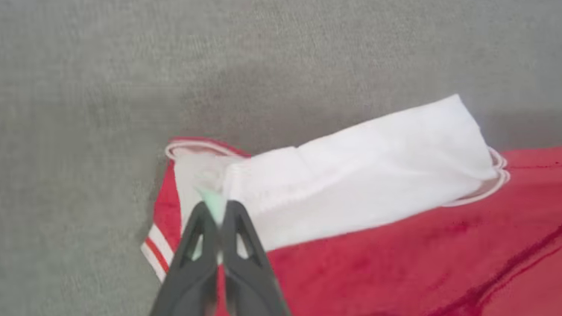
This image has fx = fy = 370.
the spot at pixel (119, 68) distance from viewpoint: 214 mm
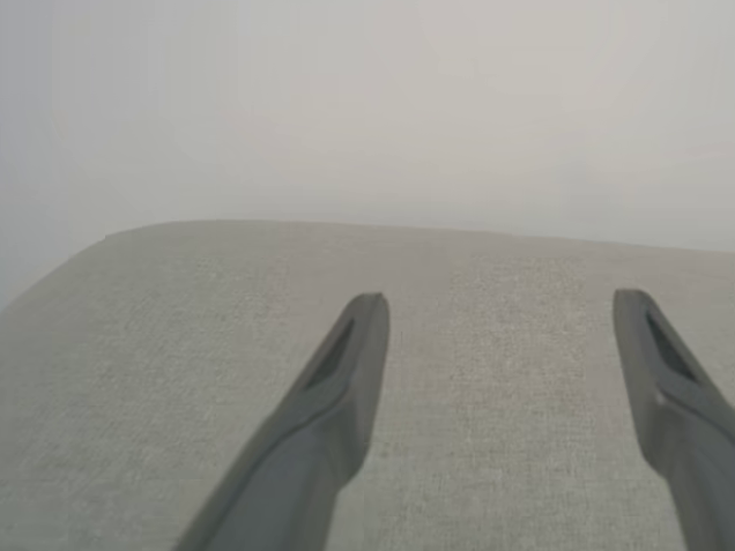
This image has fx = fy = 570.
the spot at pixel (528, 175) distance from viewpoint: 609 mm
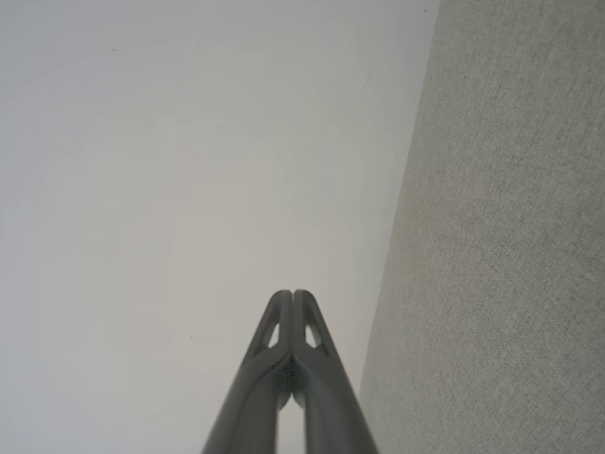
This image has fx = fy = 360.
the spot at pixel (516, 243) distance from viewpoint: 186 mm
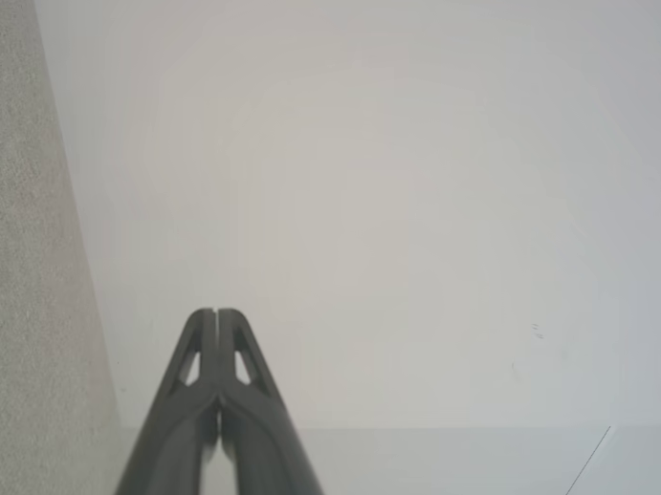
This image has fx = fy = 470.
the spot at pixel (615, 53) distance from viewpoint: 490 mm
